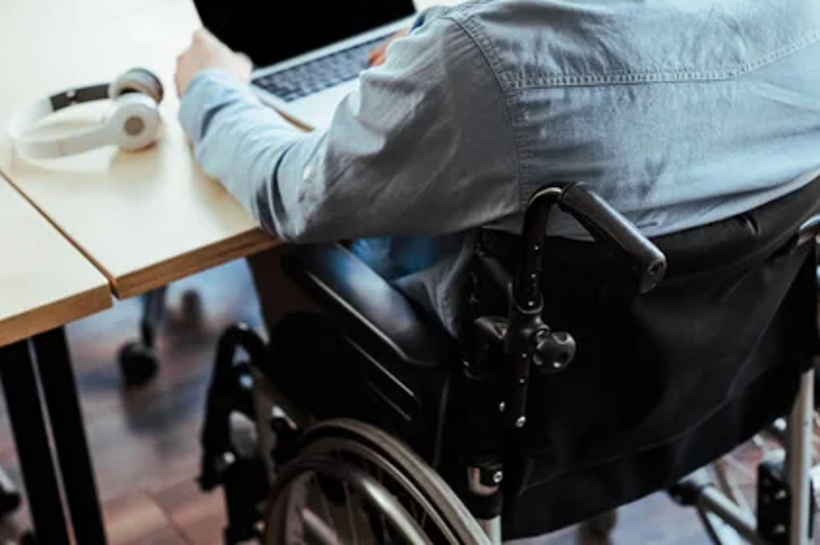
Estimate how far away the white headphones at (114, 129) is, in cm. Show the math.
Edge pixels: (14, 146), (163, 98)
Real size: about 18.5 cm
Size in pixels = sqrt((163 - 14)^2 + (146 - 98)^2) = 157 px
Focal length: about 1530 px
Distance = focal length * real size / size in pixels = 1530 * 18.5 / 157 = 180.3 cm
